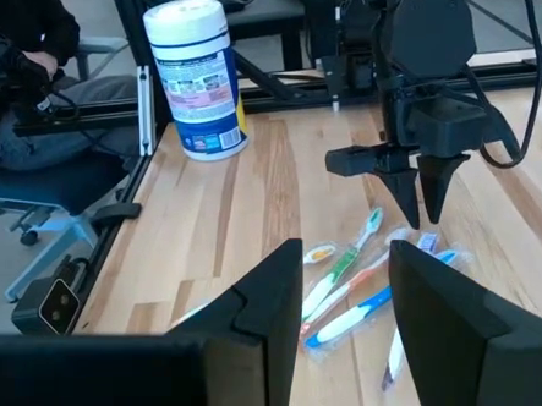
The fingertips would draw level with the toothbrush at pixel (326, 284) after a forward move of 9.9 inches.
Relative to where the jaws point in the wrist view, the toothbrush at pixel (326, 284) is 7.1 inches down.
